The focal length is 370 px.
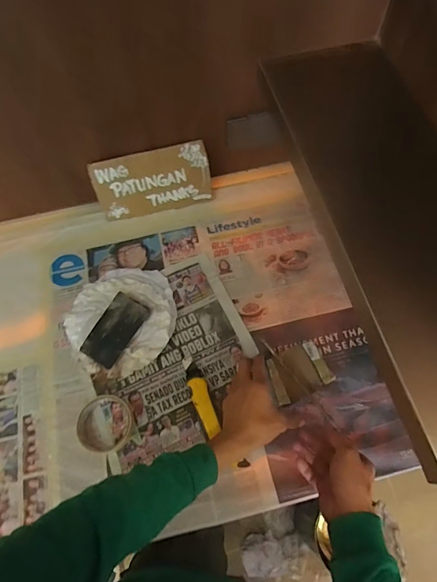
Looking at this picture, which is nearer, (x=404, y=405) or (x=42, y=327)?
(x=404, y=405)

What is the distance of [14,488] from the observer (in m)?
0.556

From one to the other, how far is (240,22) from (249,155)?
233mm

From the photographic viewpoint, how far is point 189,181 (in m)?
0.738

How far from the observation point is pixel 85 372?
0.617 meters

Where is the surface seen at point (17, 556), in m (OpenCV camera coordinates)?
(-0.164, 0.217, 0.306)

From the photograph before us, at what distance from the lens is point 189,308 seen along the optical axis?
667 millimetres

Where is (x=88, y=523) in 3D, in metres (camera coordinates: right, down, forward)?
(-0.121, 0.217, 0.349)

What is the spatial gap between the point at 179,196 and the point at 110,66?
0.247 meters

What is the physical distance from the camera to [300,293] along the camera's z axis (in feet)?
2.222

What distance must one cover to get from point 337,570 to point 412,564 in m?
1.080

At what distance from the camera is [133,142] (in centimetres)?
68.4

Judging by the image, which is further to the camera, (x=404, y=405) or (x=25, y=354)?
(x=25, y=354)

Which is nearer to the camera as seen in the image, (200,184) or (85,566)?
(85,566)

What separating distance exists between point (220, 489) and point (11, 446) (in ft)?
1.080

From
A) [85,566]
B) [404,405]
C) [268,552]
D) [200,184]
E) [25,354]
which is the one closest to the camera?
[85,566]

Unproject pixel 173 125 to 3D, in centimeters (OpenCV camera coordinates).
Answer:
(-8.0, -29.6, 66.9)

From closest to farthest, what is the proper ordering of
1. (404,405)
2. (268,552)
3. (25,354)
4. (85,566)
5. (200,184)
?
(85,566) < (404,405) < (25,354) < (200,184) < (268,552)

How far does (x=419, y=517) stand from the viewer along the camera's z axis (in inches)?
47.66

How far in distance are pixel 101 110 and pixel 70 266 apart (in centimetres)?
28.3

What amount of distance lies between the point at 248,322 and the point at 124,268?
24.7 cm

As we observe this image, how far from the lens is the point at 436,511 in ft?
3.966

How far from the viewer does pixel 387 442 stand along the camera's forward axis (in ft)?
1.856
